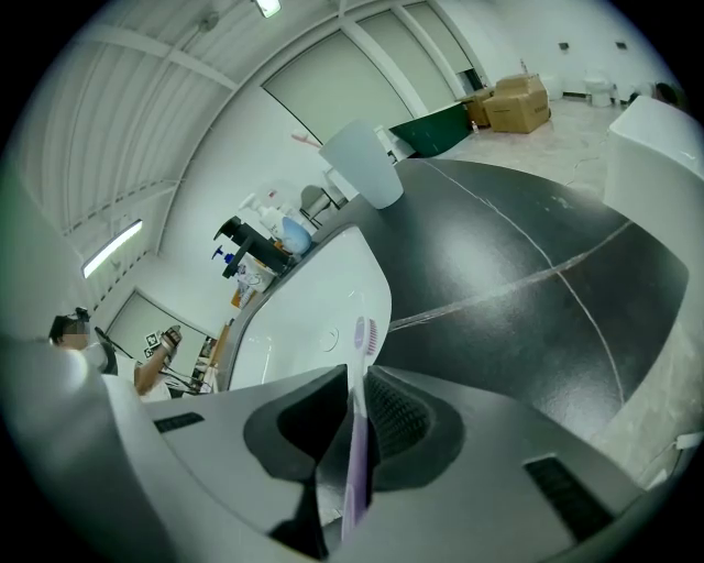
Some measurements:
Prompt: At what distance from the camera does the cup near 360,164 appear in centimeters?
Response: 18.4

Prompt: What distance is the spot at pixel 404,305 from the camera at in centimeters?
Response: 12.5

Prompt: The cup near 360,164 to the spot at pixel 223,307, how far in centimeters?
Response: 495.0

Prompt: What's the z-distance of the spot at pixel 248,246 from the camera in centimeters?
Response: 31.6

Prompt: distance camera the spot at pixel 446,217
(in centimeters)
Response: 14.6

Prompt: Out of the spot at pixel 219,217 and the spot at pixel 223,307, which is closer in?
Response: spot at pixel 219,217

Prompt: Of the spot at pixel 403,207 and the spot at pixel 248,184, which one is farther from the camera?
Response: spot at pixel 248,184

